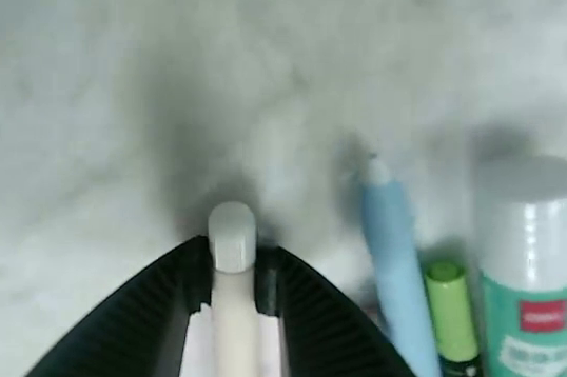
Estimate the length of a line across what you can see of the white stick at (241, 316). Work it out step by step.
Real size ≈ 1.3 cm
Endpoints: (213, 318), (258, 316)
Size in the image = √((258 - 213)² + (318 - 316)²) = 45 px
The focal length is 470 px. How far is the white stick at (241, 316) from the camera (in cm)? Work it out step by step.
Depth = focal length · real size / size in the image = 470 · 1.3 / 45 = 13.6 cm
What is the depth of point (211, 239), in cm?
13.2
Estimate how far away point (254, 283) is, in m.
0.130
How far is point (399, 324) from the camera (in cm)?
14.4
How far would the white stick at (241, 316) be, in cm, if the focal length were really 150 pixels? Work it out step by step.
Depth = focal length · real size / size in the image = 150 · 1.3 / 45 = 4.3 cm
